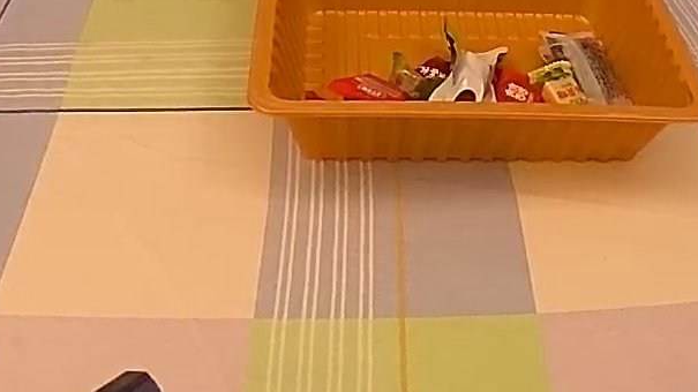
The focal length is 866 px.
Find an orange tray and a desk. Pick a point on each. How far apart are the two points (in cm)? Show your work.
Orange tray: pixel (469, 130), depth ≈ 51.2 cm
Desk: pixel (400, 273), depth ≈ 47.0 cm
Difference across the image ≈ 8.9 cm
Depth difference = 51.2 - 47.0 = 4.2 cm
Total distance = √(difference across the image² + depth difference²) = √(8.9² + 4.2²) = 9.8 cm
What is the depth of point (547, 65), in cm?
61.4
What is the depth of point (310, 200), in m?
0.508
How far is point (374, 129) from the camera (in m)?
0.502
